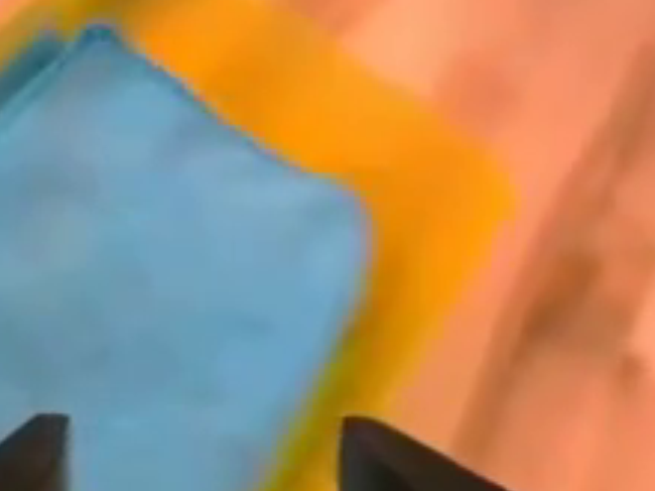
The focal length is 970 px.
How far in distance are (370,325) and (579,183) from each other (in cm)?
14.4

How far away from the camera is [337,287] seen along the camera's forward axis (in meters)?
0.346

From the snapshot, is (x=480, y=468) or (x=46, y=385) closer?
(x=46, y=385)

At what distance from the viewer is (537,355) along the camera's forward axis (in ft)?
1.401

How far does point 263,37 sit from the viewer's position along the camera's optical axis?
43.9 cm

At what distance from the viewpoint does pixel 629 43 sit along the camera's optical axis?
0.541 meters

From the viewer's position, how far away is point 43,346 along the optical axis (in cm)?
28.8

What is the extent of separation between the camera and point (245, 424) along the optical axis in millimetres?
302

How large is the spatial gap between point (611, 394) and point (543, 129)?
0.132 meters

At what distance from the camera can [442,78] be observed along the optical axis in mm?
484

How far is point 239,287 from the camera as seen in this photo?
32.7 cm

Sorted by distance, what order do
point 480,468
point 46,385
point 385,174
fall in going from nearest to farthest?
point 46,385, point 480,468, point 385,174

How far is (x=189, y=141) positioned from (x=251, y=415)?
0.354ft

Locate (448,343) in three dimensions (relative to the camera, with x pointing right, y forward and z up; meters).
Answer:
(0.047, 0.415, -0.041)

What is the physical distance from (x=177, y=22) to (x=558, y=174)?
19.0cm

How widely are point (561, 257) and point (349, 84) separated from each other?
0.121m

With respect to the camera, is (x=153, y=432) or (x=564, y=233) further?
(x=564, y=233)

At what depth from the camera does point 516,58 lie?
508mm

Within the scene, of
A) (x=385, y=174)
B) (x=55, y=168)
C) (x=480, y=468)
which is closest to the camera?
(x=55, y=168)

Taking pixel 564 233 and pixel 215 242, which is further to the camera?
pixel 564 233

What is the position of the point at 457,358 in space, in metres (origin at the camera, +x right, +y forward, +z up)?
(0.051, 0.412, -0.047)

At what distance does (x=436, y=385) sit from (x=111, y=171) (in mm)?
160

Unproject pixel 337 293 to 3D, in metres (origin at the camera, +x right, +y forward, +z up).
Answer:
(0.002, 0.344, -0.017)
